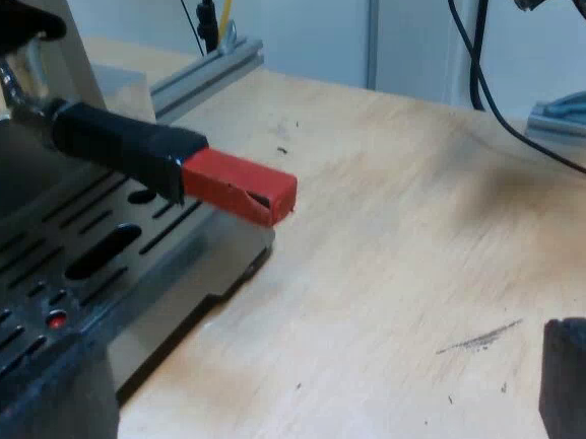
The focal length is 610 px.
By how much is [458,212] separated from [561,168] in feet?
0.393

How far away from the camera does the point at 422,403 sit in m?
0.340

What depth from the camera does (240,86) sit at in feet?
2.325

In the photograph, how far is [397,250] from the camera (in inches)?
17.83

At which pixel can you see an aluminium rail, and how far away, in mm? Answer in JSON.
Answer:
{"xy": [205, 65], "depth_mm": 697}

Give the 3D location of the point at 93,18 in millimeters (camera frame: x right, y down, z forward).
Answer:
(-381, -385, 1214)

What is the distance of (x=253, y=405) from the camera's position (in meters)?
0.343

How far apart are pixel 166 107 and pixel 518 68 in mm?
879

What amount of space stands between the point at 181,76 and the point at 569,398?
620mm

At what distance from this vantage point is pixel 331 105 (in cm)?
65.8

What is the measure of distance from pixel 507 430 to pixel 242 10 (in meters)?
1.103

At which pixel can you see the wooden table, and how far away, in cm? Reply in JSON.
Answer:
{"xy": [403, 283], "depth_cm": 42.3}

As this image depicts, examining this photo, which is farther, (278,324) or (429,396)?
(278,324)

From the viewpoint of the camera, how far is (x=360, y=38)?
4.389 ft

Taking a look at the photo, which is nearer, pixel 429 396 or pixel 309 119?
pixel 429 396

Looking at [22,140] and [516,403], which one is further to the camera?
[22,140]

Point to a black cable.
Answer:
[503,122]

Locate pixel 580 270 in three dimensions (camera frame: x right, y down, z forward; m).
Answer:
(0.201, 0.036, 0.427)

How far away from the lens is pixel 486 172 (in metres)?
0.537

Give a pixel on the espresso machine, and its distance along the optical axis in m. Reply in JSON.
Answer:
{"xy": [17, 181], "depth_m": 0.404}

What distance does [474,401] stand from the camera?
339 millimetres
